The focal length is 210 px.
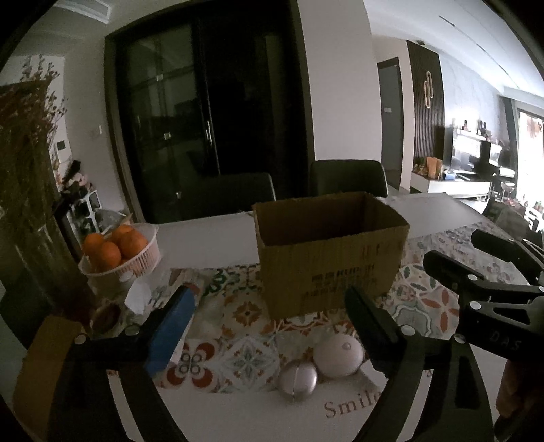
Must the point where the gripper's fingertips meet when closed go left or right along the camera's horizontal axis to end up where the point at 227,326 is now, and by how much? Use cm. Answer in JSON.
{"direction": "left", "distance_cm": 7.2}

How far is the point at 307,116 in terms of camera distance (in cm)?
127.6

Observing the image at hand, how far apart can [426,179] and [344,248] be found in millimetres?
2638

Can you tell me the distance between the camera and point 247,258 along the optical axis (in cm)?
48.9

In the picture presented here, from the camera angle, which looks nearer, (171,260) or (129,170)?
(171,260)

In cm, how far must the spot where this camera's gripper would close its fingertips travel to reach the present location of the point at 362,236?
17.9

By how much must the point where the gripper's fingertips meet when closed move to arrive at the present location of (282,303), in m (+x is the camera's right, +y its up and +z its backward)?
(0.019, -0.075, -0.175)

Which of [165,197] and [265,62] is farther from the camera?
[165,197]

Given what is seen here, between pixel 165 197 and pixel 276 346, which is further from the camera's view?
pixel 165 197

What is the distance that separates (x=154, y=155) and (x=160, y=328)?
1722 mm

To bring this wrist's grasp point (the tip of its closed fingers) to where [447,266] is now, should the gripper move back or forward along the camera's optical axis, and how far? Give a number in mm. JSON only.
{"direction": "back", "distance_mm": 35}

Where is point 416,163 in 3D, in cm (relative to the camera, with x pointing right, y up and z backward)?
(202.7, 93.6, -225.7)

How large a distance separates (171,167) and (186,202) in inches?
37.13

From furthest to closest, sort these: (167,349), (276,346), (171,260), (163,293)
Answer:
1. (171,260)
2. (163,293)
3. (276,346)
4. (167,349)

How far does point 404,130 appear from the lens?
2.248 metres

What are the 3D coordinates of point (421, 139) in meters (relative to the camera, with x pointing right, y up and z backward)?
(2.069, 1.243, -2.090)

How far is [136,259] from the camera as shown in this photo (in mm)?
407

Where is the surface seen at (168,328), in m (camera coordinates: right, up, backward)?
(-0.045, -0.043, -0.077)

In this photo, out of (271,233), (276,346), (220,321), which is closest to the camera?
(276,346)

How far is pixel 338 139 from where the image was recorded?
1.383 meters

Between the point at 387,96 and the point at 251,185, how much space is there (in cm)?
318.9

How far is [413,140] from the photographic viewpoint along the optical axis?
6.967 feet

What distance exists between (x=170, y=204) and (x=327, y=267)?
65.37 inches

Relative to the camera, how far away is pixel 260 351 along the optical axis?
278 mm

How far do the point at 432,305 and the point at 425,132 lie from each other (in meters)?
2.940

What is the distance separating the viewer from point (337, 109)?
50.03 inches

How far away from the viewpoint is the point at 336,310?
330 millimetres
